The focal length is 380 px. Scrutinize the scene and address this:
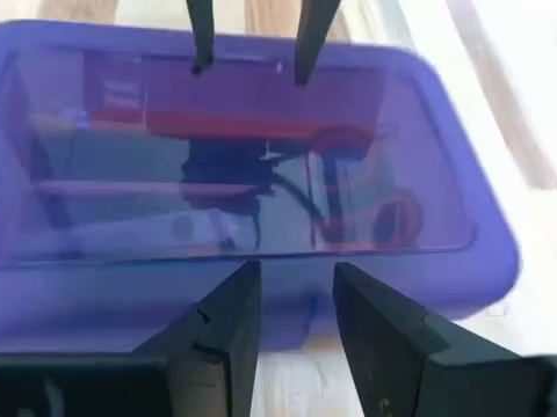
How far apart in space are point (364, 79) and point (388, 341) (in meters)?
0.166

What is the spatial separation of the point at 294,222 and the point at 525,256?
0.138 m

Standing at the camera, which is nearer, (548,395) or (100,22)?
(548,395)

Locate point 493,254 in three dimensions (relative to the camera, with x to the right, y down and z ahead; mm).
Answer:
(84, 18, 149)

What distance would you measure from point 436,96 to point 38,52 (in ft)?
0.621

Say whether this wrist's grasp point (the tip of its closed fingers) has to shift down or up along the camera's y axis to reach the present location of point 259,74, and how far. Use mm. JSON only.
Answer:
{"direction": "up", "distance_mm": 89}

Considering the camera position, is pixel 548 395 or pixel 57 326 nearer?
pixel 548 395

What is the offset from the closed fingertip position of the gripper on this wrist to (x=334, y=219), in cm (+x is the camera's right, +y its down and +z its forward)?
(2.3, -1.3, 9.0)

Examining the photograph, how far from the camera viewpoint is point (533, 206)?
0.241 metres

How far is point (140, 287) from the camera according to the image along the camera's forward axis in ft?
0.386

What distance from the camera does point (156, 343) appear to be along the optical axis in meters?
0.060

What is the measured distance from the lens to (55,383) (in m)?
0.034

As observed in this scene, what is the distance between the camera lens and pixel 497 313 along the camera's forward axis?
20.0 cm

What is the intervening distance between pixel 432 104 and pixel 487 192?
0.170 ft

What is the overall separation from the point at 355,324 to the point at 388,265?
0.185 feet

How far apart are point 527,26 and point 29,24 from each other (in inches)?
15.29

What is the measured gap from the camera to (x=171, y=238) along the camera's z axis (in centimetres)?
18.1

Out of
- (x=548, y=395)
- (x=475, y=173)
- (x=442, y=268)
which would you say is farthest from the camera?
(x=475, y=173)

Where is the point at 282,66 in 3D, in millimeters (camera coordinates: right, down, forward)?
(2, -75, 197)

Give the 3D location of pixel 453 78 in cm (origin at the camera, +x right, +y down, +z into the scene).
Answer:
(13.0, -9.8, 28.6)

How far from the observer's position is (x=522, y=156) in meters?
0.260

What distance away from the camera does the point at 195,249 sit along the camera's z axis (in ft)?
0.592

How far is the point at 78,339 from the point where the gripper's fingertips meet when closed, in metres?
0.075

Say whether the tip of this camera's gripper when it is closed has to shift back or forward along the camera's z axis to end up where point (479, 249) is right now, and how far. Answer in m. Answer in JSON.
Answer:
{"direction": "forward", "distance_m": 0.040}

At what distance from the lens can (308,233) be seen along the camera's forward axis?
196mm

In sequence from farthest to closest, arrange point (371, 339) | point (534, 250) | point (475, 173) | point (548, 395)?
point (534, 250) > point (475, 173) > point (371, 339) > point (548, 395)
